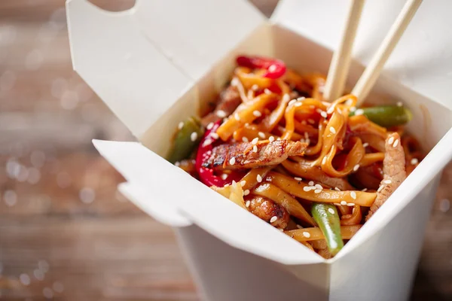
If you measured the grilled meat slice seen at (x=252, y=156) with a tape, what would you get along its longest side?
The real-world length of the grilled meat slice seen at (x=252, y=156) comes to approximately 43 mm.
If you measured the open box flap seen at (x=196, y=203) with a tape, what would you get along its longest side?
The real-world length of the open box flap seen at (x=196, y=203) comes to approximately 90 mm.
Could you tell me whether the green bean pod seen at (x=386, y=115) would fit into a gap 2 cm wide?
Yes
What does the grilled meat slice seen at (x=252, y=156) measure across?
Side to side, the width of the grilled meat slice seen at (x=252, y=156) is about 10 mm.
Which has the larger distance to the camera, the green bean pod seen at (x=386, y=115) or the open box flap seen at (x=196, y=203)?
Between the green bean pod seen at (x=386, y=115) and the open box flap seen at (x=196, y=203), the more distant from the lens is the green bean pod.
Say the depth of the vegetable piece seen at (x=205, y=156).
In camera coordinates, the vegetable piece seen at (x=205, y=156) has a depth of 315 mm.
